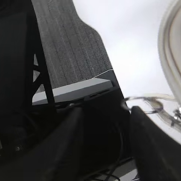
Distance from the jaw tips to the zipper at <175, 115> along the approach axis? Roughly 104 millimeters.
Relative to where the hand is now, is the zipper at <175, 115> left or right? Right.
